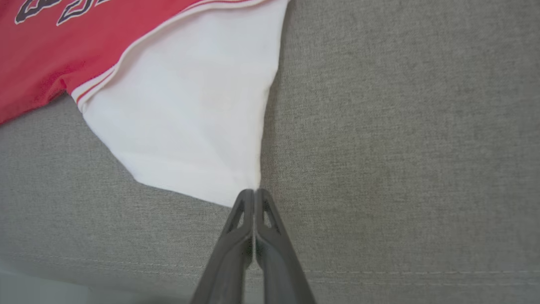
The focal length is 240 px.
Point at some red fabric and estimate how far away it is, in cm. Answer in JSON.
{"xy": [14, 63], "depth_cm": 21.9}
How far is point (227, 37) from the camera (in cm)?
14.2
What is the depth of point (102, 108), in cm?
16.1
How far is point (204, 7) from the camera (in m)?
0.141
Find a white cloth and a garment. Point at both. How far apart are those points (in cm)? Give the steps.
White cloth: at (175, 112), depth ≈ 14.7 cm
Garment: at (47, 43), depth ≈ 20.6 cm
Gap across the image ≈ 15.6 cm
Depth gap = 20.6 - 14.7 = 5.9 cm
Total distance = √(gap across the image² + depth gap²) = √(15.6² + 5.9²) = 16.7 cm
